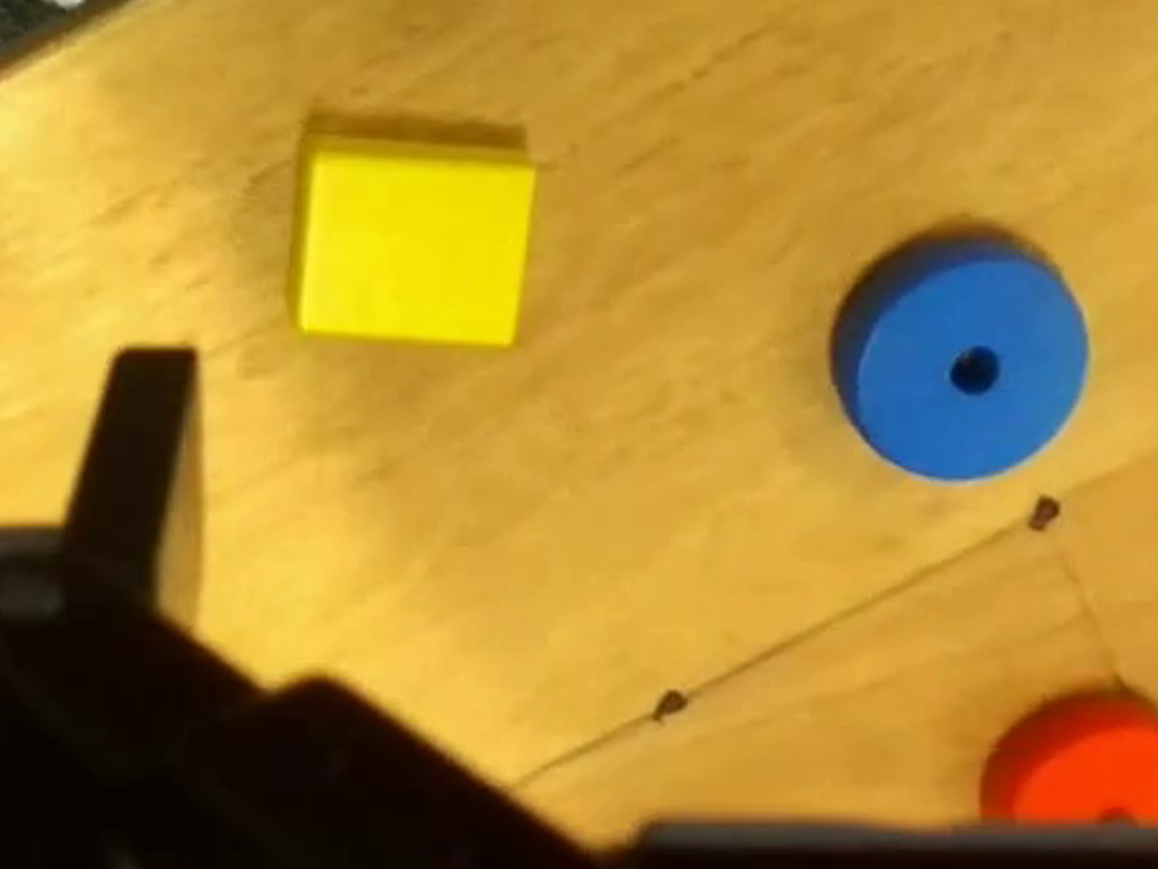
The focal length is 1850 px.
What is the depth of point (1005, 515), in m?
0.296
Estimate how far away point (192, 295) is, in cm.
27.3
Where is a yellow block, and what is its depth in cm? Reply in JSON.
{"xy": [409, 230], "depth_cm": 25.7}
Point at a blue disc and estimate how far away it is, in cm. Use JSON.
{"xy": [957, 348], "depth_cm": 27.6}
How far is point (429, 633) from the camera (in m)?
0.293
